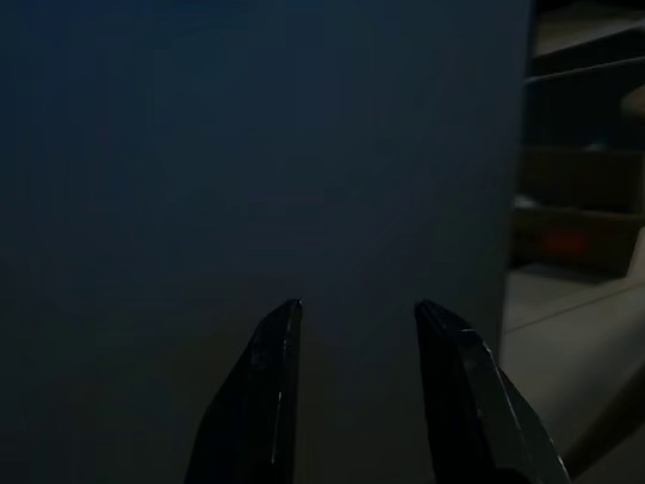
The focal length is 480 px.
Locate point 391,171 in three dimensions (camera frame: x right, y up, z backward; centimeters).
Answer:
(5.8, 5.8, -40.1)

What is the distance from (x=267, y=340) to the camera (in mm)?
93

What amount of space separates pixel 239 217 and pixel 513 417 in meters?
0.342

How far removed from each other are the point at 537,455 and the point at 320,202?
347 mm

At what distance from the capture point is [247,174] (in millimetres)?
375

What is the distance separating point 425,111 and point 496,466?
0.344 m

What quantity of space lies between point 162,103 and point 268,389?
29.6cm

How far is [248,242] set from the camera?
410 millimetres

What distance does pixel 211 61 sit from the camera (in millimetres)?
324

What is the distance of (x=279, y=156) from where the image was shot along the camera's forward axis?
373 mm

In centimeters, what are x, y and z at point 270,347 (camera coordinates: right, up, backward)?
(-1.0, -2.0, -9.0)

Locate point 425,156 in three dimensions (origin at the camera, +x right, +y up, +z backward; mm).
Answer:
(85, 70, -399)

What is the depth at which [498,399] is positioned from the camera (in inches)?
2.86

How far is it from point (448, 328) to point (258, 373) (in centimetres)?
3.7

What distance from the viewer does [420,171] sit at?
407 millimetres

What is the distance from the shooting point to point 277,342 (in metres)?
0.091

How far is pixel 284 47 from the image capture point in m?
0.329
